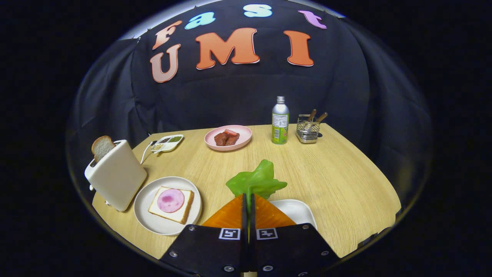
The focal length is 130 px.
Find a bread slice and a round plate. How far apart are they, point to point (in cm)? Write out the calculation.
Bread slice: at (178, 216), depth ≈ 18.8 cm
Round plate: at (245, 132), depth ≈ 59.5 cm
Offset in the image plane ≈ 26.6 cm
Depth offset = 59.5 − 18.8 = 40.7 cm
Total distance = √(offset in the image plane² + depth offset²) = √(26.6² + 40.7²) = 48.6 cm
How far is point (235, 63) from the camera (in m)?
0.567
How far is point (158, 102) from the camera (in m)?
0.750
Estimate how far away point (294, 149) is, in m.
0.457
